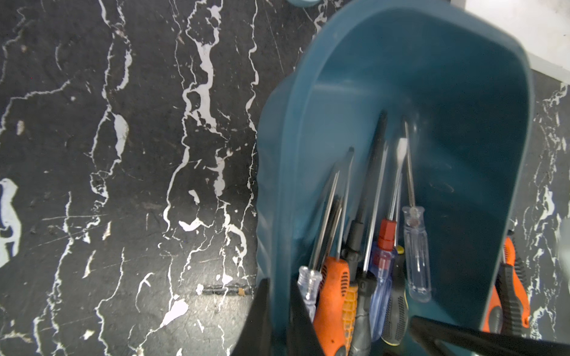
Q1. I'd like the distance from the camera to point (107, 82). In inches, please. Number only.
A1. 5.3

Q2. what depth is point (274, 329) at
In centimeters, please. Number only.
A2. 6.7

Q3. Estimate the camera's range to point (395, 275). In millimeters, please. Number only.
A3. 173

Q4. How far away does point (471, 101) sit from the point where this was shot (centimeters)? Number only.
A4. 14.6

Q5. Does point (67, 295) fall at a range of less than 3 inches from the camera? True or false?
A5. False.

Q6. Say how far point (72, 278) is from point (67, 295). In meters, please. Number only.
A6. 0.011

